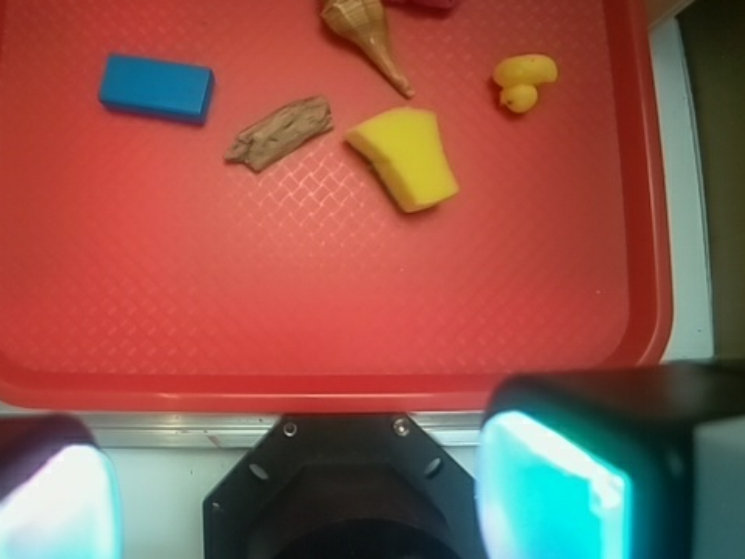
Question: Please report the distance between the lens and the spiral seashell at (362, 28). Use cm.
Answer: 28.5 centimetres.

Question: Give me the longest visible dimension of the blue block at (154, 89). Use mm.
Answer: 62 millimetres.

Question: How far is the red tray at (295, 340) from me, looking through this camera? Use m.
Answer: 0.287 metres.

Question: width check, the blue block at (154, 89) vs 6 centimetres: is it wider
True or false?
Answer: False.

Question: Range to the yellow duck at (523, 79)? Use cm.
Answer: 27.9 centimetres.

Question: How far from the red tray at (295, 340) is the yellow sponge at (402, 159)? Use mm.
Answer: 114 millimetres.

